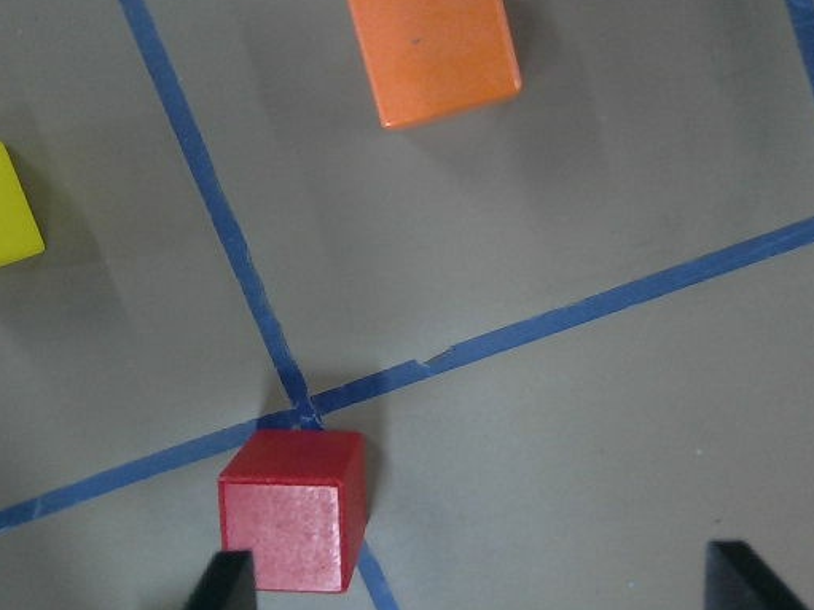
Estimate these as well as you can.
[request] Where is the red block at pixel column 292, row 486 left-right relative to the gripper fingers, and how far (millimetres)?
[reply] 61 millimetres to the left.
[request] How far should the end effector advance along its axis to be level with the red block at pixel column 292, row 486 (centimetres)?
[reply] 11.9 centimetres.
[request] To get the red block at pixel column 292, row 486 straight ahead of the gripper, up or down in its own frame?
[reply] Down.
